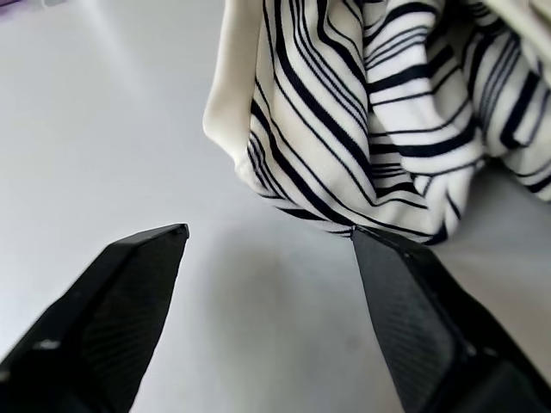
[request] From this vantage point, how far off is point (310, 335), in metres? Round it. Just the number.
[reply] 0.10
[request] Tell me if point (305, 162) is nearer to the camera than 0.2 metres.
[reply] Yep.
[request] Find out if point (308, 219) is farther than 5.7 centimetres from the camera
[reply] Yep.
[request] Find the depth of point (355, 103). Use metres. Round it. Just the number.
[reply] 0.11
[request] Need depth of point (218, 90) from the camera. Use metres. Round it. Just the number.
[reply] 0.11
